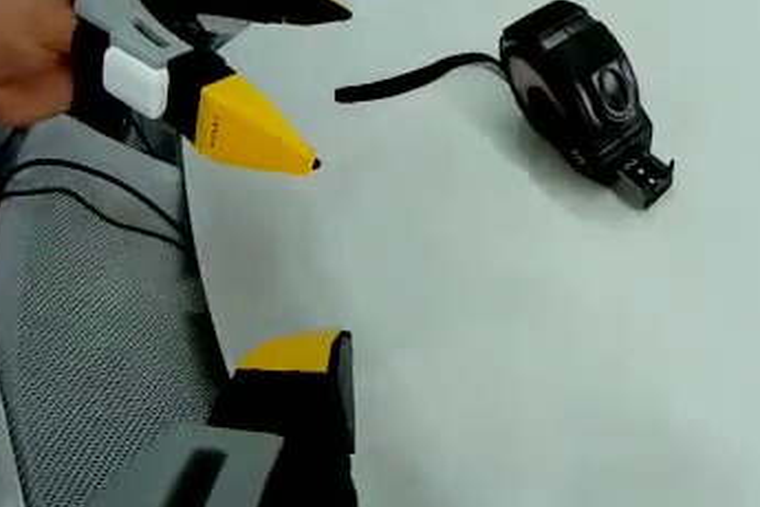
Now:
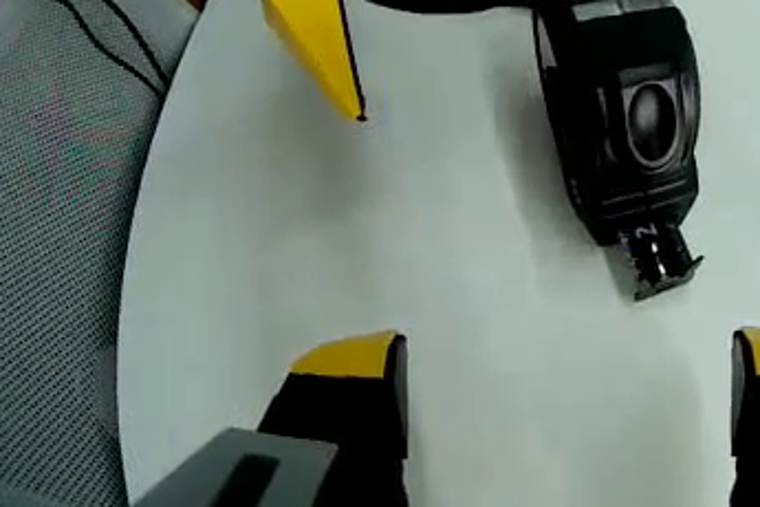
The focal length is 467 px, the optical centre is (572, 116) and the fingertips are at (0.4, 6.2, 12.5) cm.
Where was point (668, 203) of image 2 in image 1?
[638, 140]
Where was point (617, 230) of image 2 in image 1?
[615, 169]
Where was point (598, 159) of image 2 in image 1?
[590, 124]
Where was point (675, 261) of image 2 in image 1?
[658, 172]
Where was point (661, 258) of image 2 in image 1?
[649, 175]
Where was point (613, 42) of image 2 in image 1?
[575, 53]
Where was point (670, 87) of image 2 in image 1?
[616, 66]
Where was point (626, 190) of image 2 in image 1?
[610, 140]
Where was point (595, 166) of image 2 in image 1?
[589, 129]
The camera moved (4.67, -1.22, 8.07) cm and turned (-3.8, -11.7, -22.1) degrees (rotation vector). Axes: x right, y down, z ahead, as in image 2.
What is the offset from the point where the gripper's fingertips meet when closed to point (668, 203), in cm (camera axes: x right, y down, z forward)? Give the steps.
In image 1: (638, 140)
Lens distortion: small
With the camera's turn undone = (638, 140) rotated by (3.8, 11.7, 22.1) degrees = (728, 153)
Parallax in x = 728 - 668 = 60 px
Pixels from centre = 728 - 572 = 156 px
Depth = (focal length * move right - pixels from centre * move ahead) / parallax = (467 * 4.67 - 156 * 8.07) / 60 = (2180.89 - 1258.92) / 60 = 921.97 / 60 = 15.4 cm
Right of the camera = (x - centre x) * depth / focal length = (668 - 572) * 15.4 / 467 = 3.2 cm
Down from the camera = (y - centre y) * depth / focal length = (203 - 116) * 15.4 / 467 = 2.9 cm
Offset = (right, down, depth) - fingertips = (3.2, 2.9, 15.4) - (0.4, 6.2, 12.5) = (2.8, -3.3, 2.9) cm
Between the fingers? no
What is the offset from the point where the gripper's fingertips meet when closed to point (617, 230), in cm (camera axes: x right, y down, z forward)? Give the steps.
In image 1: (615, 169)
Lens distortion: small
With the camera's turn undone = (615, 169) rotated by (3.8, 11.7, 22.1) degrees = (693, 171)
Parallax in x = 693 - 617 = 76 px
Pixels from centre = 693 - 572 = 121 px
Depth = (focal length * move right - pixels from centre * move ahead) / parallax = (467 * 4.67 - 121 * 8.07) / 76 = (2180.89 - 976.47) / 76 = 1204.42 / 76 = 15.8 cm
Right of the camera = (x - centre x) * depth / focal length = (617 - 572) * 15.8 / 467 = 1.5 cm
Down from the camera = (y - centre y) * depth / focal length = (230 - 116) * 15.8 / 467 = 3.9 cm
Offset = (right, down, depth) - fingertips = (1.5, 3.9, 15.8) - (0.4, 6.2, 12.5) = (1.1, -2.3, 3.3) cm
Between the fingers? no
